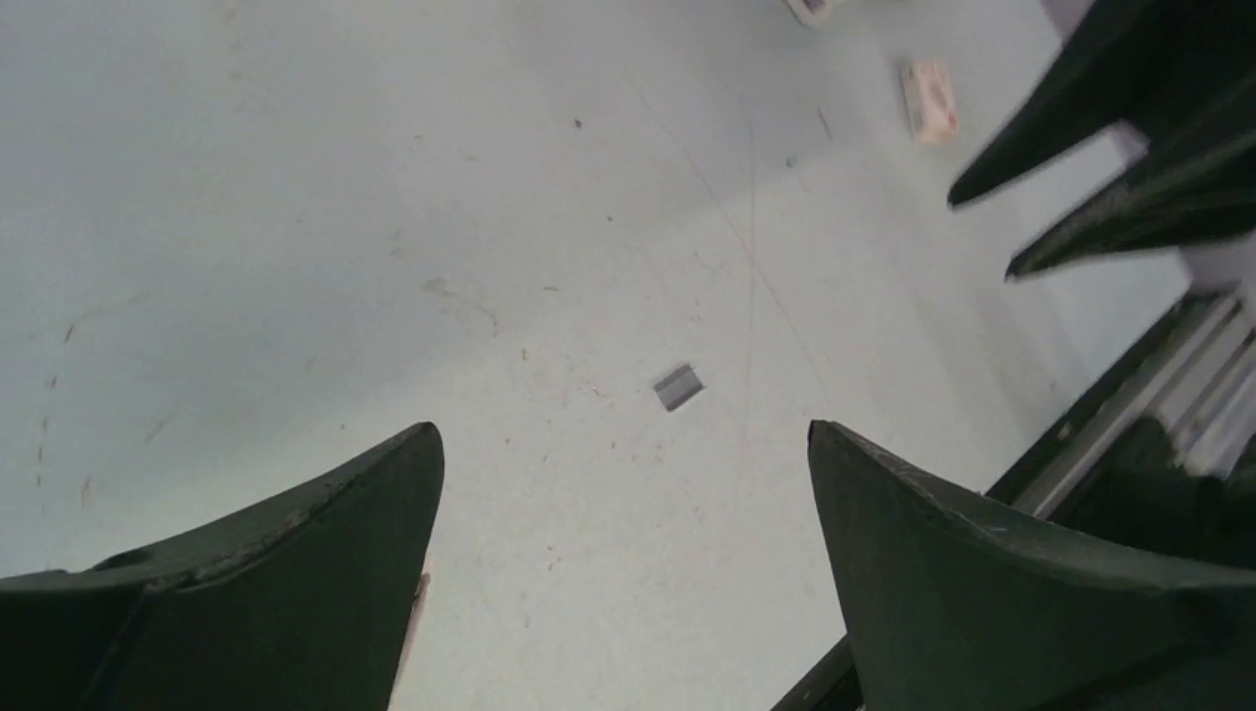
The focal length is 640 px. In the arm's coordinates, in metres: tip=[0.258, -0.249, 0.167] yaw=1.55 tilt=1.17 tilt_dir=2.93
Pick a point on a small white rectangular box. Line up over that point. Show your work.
Small white rectangular box: at (926, 80)
Spot straight below the gripper: (490, 475)
Error right in the picture ≈ 0.290 m
Error up in the picture ≈ 0.279 m
Picture right, in the arm's axes = (cos(yaw), sin(yaw)) = (cos(1.55), sin(1.55)) = (0.021, 1.000)
Picture up, in the arm's axes = (-sin(yaw), cos(yaw)) = (-1.000, 0.021)
Move = error right · picture right + error up · picture up = 0.290 · (0.021, 1.000) + 0.279 · (-1.000, 0.021) = (-0.273, 0.296) m
New position = tip + move = (0.258, -0.249) + (-0.273, 0.296) = (-0.015, 0.047) m
Distance to move = √((-0.273)² + 0.296²) = 0.403 m
Lined up to begin with (within 0.02 m)? 0.403 ≥ 0.02, so no
